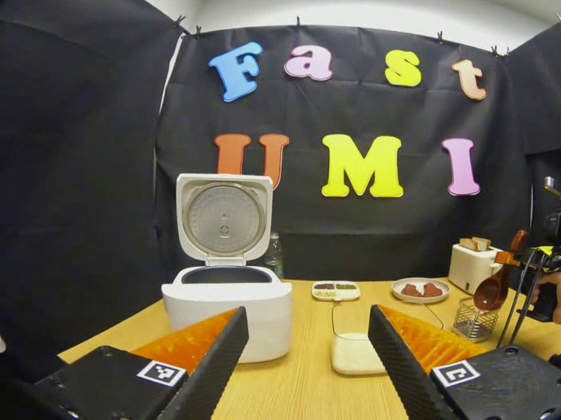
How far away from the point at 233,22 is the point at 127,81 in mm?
680

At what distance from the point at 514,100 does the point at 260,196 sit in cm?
122.9

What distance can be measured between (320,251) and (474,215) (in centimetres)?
66.3

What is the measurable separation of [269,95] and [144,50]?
0.639 meters

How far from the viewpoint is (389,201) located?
95.1 cm

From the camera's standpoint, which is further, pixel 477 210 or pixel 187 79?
pixel 187 79

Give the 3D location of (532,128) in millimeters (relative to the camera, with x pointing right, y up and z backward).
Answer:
(1073, 393, -667)

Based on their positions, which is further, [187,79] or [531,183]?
[187,79]

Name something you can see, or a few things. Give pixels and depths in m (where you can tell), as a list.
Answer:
- white rice cooker (225, 302): 0.367 m
- plate (420, 289): 0.670 m
- white dish (357, 354): 0.364 m
- wooden spoon (493, 291)
- white toaster (471, 267): 0.588 m
- bottle (274, 256): 0.790 m

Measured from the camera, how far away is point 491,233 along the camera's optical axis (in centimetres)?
79.7

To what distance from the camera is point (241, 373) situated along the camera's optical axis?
36.9cm

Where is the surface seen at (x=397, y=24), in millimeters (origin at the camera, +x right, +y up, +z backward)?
(559, 1093, -916)

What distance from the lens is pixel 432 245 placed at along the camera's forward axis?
2.993 feet

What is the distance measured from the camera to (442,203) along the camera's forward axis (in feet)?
2.955

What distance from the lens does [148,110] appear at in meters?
0.925

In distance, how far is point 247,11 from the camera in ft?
3.307

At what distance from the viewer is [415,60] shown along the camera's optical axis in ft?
2.947

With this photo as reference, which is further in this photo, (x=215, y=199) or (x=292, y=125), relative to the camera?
(x=292, y=125)
